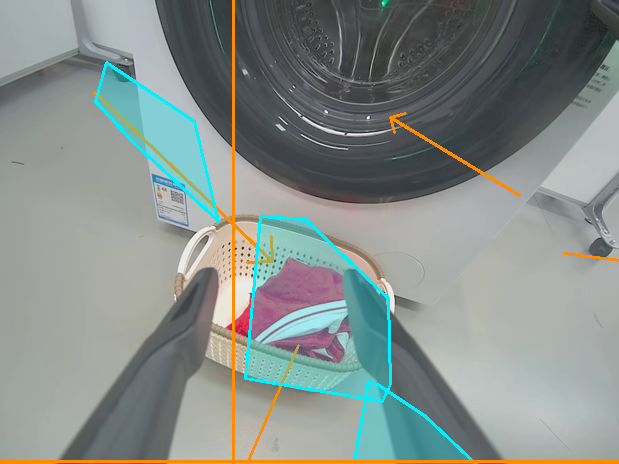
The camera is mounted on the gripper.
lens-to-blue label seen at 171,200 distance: 559 millimetres
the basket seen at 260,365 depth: 386 millimetres
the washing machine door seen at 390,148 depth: 401 millimetres
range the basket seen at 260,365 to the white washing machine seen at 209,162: 309 millimetres
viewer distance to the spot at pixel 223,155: 473 millimetres
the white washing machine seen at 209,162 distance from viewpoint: 486 millimetres
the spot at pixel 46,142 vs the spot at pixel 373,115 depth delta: 313 millimetres
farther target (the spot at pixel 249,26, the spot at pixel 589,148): The spot at pixel 589,148
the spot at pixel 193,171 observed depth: 505 millimetres
